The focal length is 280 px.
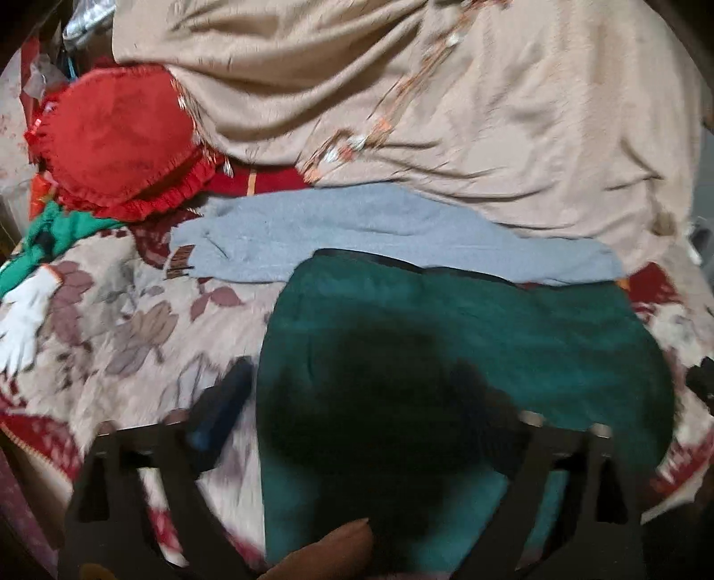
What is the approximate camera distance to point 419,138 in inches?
14.79

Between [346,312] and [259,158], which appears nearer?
[346,312]

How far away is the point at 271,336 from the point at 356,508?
0.13 meters

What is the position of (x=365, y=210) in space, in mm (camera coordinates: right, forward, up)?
(18, 398, 122)

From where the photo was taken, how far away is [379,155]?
1.279 feet

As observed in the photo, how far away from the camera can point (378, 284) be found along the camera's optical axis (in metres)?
0.23

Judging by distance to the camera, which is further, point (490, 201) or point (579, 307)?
point (490, 201)

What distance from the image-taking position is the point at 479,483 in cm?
11.8

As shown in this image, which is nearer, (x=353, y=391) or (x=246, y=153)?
(x=353, y=391)

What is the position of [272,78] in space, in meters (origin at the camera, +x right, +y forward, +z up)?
(-0.136, 0.342, 0.358)

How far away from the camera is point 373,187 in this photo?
15.87 inches

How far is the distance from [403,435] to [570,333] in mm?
181

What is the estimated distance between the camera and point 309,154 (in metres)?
0.40

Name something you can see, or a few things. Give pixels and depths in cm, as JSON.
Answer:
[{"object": "floral bedspread", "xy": [134, 321], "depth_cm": 28.6}, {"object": "grey sweater", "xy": [357, 237], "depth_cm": 39.3}]

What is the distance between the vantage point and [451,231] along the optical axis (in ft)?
1.29

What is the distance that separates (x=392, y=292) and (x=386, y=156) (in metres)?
0.27

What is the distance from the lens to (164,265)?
36.2 centimetres

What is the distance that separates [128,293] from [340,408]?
0.38 metres
